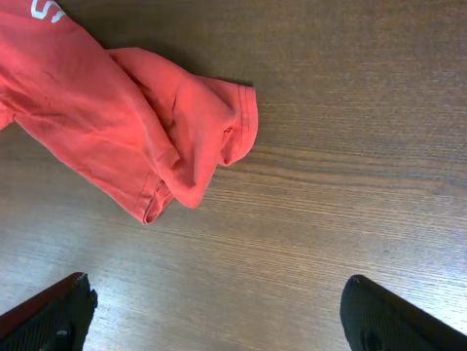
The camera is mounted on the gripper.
the cloth at 143,123 approach depth from the fingertips (m): 0.23
the cloth at 143,123 left-right relation to gripper: left
